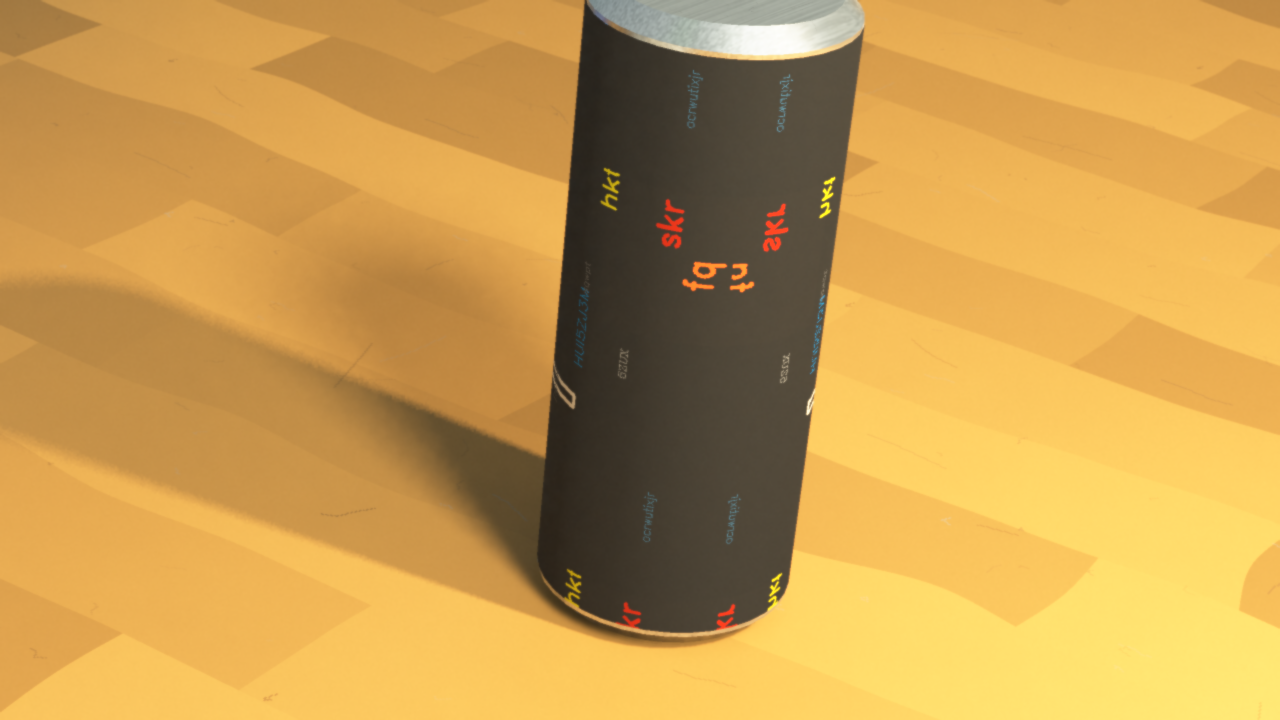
Relative to the camera, the can seen at (693,306) sits at a depth of 0.523 m.
The direct distance between point (735,76) and the can seen at (693,306) works out to 0.047 m.
The range from the camera to point (761,481) is 0.547 m.
